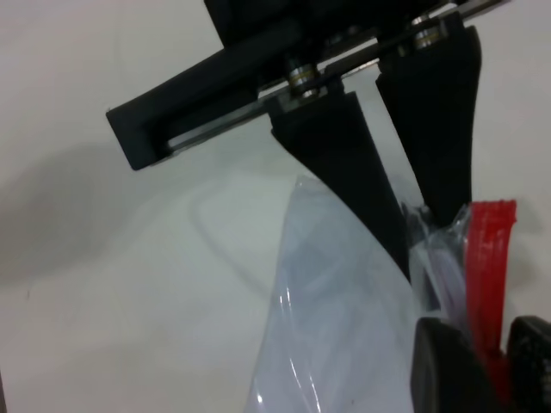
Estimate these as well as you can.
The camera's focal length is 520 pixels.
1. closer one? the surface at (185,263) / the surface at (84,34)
surface at (185,263)
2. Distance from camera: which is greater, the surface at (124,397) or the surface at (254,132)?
surface at (254,132)
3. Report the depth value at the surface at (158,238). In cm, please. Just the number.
39.8
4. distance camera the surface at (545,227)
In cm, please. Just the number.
31.7
